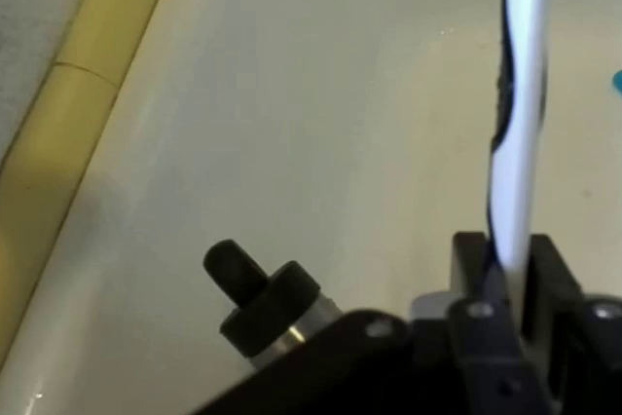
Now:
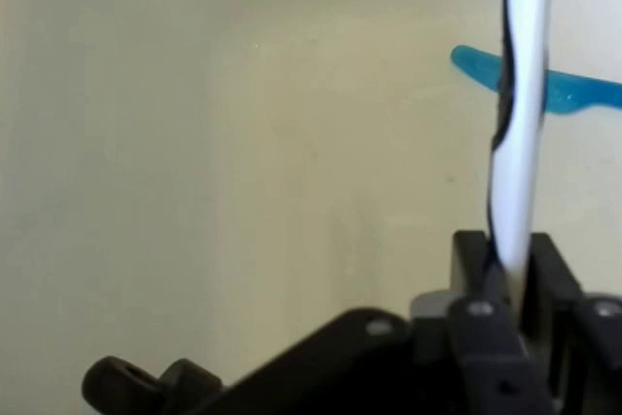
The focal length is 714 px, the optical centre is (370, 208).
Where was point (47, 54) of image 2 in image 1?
[246, 0]
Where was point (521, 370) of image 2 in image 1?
on the gripper
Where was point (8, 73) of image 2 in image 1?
[211, 7]
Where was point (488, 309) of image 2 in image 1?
on the gripper
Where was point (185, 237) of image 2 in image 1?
[325, 193]
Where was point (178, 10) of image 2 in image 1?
out of view
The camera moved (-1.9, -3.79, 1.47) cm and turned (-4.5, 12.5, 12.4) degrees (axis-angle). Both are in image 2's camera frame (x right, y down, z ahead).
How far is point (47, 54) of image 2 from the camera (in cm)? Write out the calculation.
Match in image 1: (246, 0)
Lens distortion: small
Without the rotation = (246, 0) rotated by (4.5, -12.5, -12.4) degrees = (18, -27)
Shift in y = -27 - 54 = -81 px
Pixels from centre = -27 - 208 = -235 px
Depth = (focal length * move down - pixels from centre * move ahead) / shift = (714 * (-3.79) - (-235) * 1.47) / (-81) = (-2706.06 - (-345.45)) / (-81) = -2360.61 / (-81) = 29.1 cm
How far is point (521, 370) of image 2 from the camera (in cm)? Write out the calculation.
Match in image 1: it moves with the camera, so can't triangulate
Depth by eye ~ 10.2 cm
